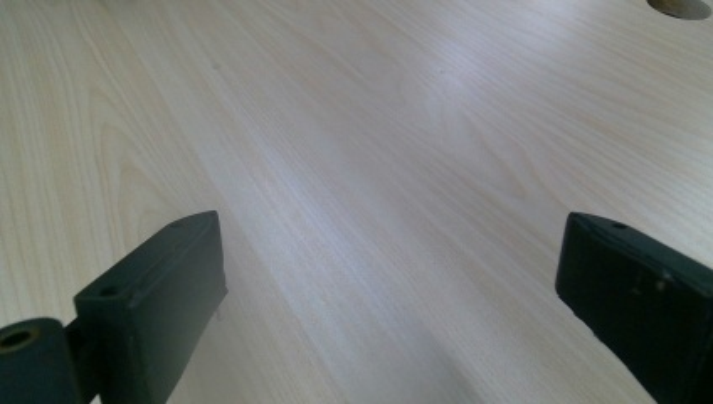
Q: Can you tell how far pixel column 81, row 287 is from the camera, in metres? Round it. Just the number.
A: 0.16
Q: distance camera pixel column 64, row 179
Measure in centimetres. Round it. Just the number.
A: 20
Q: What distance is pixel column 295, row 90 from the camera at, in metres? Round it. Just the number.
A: 0.25
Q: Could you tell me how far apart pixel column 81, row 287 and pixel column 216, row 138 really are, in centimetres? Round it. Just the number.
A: 10
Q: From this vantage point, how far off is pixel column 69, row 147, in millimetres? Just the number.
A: 215
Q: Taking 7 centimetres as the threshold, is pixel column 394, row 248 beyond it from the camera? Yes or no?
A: Yes
